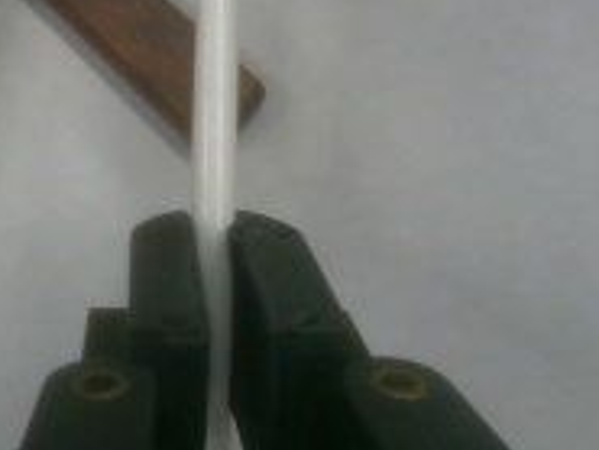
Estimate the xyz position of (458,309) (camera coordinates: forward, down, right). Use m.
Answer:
(0.136, 0.015, 0.028)

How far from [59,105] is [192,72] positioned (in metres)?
0.03

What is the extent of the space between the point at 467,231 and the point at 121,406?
3.53 inches

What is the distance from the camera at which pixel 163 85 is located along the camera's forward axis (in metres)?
0.12

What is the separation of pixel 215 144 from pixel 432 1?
66 mm

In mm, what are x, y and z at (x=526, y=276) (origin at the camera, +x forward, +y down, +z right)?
(138, 9, 40)

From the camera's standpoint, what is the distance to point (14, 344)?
12.5 cm

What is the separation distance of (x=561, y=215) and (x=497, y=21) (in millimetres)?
38

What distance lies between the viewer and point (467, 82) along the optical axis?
0.14 meters

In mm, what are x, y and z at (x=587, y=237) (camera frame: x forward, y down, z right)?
(140, 2, 50)

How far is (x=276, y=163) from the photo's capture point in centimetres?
13.4

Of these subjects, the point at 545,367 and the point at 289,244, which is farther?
the point at 545,367

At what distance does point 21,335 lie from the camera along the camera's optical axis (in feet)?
0.41

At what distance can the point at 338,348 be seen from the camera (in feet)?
0.24

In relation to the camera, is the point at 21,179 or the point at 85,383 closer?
the point at 85,383

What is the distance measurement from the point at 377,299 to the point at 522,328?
26 mm

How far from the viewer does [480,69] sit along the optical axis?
141mm

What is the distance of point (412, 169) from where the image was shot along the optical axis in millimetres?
137

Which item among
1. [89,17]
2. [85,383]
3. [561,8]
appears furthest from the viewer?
[561,8]

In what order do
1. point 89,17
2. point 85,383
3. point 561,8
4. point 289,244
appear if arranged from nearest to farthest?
point 85,383, point 289,244, point 89,17, point 561,8

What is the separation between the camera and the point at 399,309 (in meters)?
0.14

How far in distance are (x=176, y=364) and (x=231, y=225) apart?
29 millimetres
